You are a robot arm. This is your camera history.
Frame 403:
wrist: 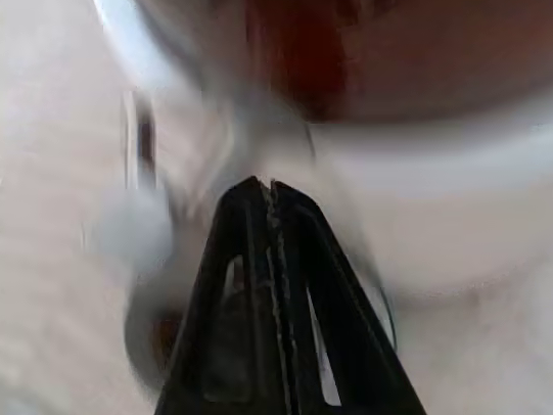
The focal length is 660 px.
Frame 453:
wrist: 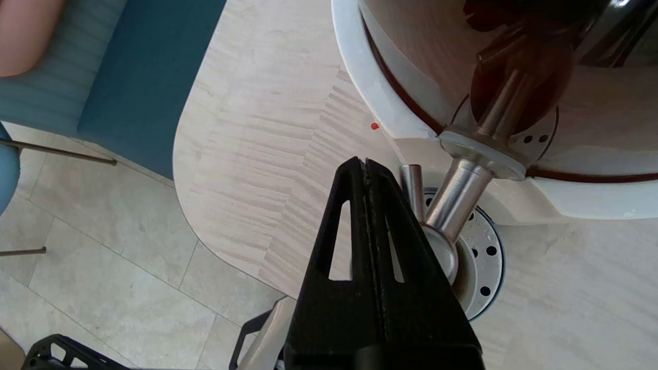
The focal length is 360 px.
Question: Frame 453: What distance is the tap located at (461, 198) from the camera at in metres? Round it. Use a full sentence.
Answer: The camera sees the tap located at (461, 198) at a depth of 0.14 metres.

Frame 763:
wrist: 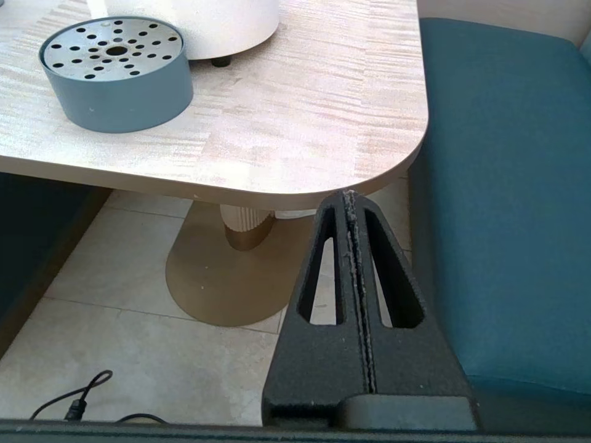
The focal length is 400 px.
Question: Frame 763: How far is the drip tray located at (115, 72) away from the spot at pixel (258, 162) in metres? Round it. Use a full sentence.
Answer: The spot at pixel (258, 162) lies at a distance from the drip tray located at (115, 72) of about 0.14 metres.

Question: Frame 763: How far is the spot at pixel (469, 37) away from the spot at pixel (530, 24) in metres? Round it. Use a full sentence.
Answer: The distance separating the spot at pixel (469, 37) and the spot at pixel (530, 24) is roughly 0.22 metres.

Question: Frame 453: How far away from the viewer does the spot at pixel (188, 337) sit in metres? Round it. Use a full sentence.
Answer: The spot at pixel (188, 337) sits 1.37 metres from the camera.

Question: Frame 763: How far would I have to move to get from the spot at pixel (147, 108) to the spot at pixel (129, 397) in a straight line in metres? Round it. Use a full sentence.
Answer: Between the spot at pixel (147, 108) and the spot at pixel (129, 397), the distance is 0.68 metres.

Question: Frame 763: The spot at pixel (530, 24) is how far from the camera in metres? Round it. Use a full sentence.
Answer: Seen from the camera, the spot at pixel (530, 24) lies at a depth of 1.11 metres.

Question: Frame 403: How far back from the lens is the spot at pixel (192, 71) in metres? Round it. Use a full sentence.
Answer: The estimated depth of the spot at pixel (192, 71) from the camera is 0.19 metres.

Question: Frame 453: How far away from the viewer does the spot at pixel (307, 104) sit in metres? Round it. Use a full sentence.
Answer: The distance between the lens and the spot at pixel (307, 104) is 0.44 metres.

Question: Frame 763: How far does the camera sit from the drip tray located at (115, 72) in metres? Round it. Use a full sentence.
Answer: The scene depth at the drip tray located at (115, 72) is 0.35 metres.

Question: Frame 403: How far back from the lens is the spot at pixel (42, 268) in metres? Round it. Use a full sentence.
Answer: The depth of the spot at pixel (42, 268) is 0.47 metres.

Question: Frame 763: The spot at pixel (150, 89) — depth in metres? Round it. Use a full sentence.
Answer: Relative to the camera, the spot at pixel (150, 89) sits at a depth of 0.37 metres.

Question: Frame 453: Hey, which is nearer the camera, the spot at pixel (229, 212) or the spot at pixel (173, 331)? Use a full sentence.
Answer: Checking the spot at pixel (229, 212) against the spot at pixel (173, 331), the one with less depth is the spot at pixel (229, 212).

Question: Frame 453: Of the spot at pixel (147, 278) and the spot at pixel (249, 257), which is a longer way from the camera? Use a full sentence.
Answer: Of the spot at pixel (147, 278) and the spot at pixel (249, 257), the one sitting further away is the spot at pixel (147, 278).

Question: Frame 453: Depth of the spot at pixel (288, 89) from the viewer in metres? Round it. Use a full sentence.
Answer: From where the picture was taken, the spot at pixel (288, 89) is about 0.45 metres away.

